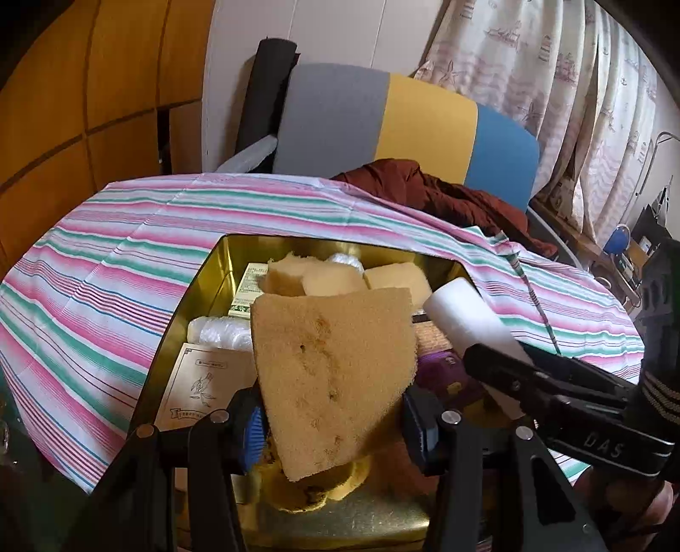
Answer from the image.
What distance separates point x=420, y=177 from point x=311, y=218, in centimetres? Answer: About 40.2 cm, straight-line.
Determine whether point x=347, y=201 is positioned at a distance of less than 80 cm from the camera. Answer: Yes
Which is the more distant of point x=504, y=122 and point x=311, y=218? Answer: That's point x=504, y=122.
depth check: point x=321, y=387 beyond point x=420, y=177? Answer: No
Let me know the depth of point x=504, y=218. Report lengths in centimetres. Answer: About 55.6 cm.
